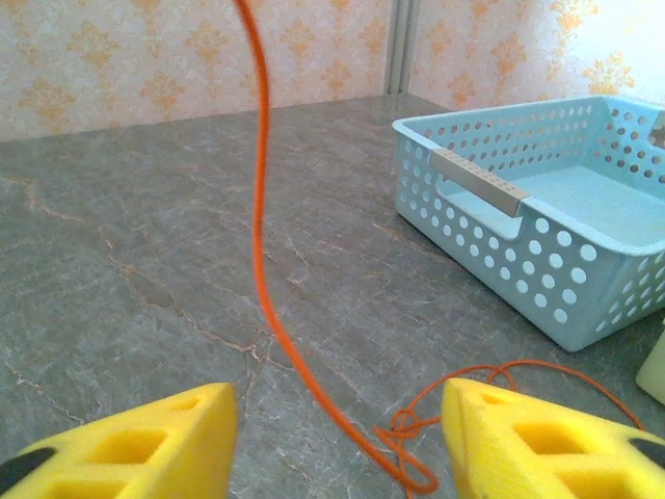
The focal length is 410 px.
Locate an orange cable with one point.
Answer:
(259,260)

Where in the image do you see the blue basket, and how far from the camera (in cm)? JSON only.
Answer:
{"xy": [540, 229], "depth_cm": 22.7}

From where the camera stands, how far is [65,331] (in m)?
0.246

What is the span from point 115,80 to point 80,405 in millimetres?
479

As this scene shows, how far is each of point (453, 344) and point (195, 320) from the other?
0.531 feet

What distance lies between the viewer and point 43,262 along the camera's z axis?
300 millimetres

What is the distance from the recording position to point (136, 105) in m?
0.565

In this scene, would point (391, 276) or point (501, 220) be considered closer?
point (391, 276)

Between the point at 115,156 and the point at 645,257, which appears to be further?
the point at 115,156

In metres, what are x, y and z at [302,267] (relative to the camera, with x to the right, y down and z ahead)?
(-0.025, 0.016, 0.306)

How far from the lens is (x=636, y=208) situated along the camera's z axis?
1.300 feet

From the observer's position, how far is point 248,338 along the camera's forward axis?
0.247 meters

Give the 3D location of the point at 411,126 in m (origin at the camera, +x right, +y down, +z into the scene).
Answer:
(0.063, -0.101, 0.341)

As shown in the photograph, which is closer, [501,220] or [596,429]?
[596,429]

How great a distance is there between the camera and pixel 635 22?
41.8 centimetres

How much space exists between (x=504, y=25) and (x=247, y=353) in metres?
0.553

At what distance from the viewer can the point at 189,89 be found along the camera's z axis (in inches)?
23.22

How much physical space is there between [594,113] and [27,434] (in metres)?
0.552

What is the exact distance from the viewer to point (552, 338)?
24.9 centimetres

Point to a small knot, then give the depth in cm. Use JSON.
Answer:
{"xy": [403, 421], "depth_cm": 20.5}
